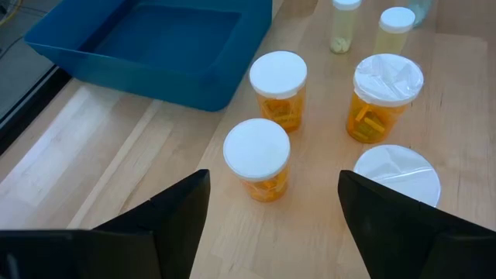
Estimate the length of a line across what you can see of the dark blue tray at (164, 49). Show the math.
True span ≈ 24.6 cm
Edges: (43, 55), (253, 55)
Apparent span = 253 − 43 = 210 px
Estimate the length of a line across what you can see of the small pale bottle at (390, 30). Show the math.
True span ≈ 2.5 cm
Edges: (378, 28), (407, 34)
Apparent span = √((407 − 378)² + (34 − 28)²) = 30 px
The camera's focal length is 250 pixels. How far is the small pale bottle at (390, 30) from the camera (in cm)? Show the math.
Distance = focal length × true span / apparent span = 250 × 2.5 / 30 = 20.8 cm
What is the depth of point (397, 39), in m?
0.222
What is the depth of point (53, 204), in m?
0.249
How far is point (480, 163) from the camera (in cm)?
20.6
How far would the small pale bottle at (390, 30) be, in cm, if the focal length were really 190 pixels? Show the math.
Distance = focal length × true span / apparent span = 190 × 2.5 / 30 = 15.8 cm
